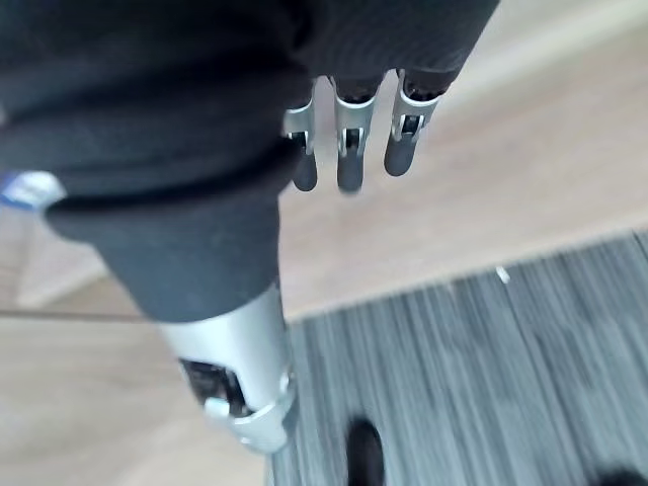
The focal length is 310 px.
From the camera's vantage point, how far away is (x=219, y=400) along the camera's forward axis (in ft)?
0.41

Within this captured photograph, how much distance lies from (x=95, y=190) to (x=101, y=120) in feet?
0.06

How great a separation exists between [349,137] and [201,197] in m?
0.11

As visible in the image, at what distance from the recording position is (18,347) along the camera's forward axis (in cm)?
31.7

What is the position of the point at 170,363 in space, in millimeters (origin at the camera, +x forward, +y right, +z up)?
(458, -214, -162)

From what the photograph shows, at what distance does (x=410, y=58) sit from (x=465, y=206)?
1.496 ft

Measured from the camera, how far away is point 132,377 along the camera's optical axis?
0.41 metres

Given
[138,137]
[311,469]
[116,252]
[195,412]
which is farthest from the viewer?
[311,469]

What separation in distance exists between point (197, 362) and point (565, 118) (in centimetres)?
55.4

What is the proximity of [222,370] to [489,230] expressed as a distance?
1.487ft

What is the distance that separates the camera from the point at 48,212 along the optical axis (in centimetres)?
7.9

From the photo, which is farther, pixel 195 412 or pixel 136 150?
pixel 195 412

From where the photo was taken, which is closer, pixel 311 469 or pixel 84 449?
pixel 84 449

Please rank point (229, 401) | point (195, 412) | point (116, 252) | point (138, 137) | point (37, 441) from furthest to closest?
point (195, 412), point (37, 441), point (229, 401), point (116, 252), point (138, 137)

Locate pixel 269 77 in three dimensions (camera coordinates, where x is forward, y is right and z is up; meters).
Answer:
(0.054, -0.008, 0.031)

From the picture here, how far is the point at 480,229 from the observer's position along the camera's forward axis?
18.04 inches

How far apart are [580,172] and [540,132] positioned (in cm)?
8.0

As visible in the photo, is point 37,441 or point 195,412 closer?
point 37,441

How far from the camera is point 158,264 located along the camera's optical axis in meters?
0.07

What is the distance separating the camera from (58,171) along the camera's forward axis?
0.231 ft

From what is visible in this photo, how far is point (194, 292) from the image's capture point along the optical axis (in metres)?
0.08

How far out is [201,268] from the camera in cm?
7.3

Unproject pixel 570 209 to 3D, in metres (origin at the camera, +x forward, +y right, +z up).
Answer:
(0.407, 0.341, 0.062)
